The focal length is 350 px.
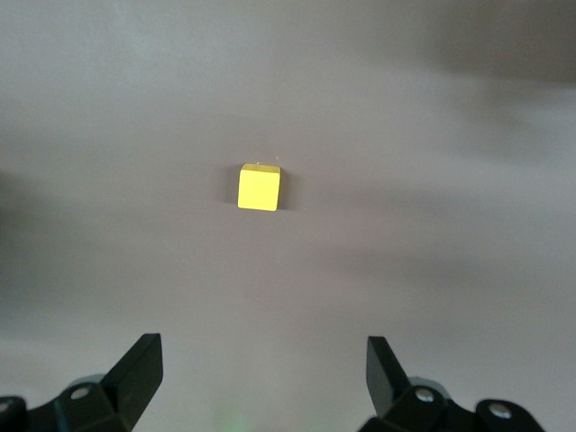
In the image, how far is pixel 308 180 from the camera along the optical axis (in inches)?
18.84

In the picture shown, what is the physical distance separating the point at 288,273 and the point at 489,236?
29.4 cm

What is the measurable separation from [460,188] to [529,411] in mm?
424

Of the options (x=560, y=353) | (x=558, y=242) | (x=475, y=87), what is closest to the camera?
(x=475, y=87)

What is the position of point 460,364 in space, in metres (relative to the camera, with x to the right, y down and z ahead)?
(0.280, 0.242, 0.560)

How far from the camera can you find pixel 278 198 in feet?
1.459

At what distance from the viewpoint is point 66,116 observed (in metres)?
0.463

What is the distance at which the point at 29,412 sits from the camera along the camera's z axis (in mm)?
105

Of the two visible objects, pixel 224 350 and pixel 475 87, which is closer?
pixel 475 87

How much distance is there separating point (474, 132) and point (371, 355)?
41.1 cm

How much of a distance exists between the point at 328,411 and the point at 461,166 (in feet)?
1.501

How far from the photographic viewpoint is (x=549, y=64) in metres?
0.424

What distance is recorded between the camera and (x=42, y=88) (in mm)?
453

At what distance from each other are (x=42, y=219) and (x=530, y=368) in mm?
793

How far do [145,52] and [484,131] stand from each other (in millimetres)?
445

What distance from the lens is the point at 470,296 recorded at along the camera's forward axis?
0.522m

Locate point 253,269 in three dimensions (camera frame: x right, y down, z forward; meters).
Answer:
(-0.051, 0.079, 0.521)

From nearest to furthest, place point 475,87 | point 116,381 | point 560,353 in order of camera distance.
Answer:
point 116,381 → point 475,87 → point 560,353

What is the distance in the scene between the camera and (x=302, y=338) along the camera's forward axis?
55.5 centimetres

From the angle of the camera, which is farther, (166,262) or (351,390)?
(351,390)

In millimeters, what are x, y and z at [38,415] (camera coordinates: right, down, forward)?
(-75, 60, 104)

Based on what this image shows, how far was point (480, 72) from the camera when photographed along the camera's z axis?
1.409ft

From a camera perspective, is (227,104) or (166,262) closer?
(227,104)
